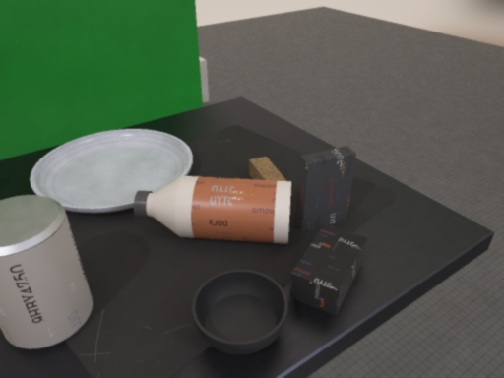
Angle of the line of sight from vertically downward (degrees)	57
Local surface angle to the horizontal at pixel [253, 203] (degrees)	41
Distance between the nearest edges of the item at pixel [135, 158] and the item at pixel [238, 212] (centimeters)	1.4
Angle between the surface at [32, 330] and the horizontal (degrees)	90
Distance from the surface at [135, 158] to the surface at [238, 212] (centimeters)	25.2
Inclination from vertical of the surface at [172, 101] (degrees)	0
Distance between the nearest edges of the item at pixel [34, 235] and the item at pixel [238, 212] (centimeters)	8.8
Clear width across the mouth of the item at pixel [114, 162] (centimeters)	20.0
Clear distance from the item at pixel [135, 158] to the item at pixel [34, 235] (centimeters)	9.9
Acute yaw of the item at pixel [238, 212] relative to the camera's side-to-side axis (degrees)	6
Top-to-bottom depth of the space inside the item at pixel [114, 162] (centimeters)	1.7
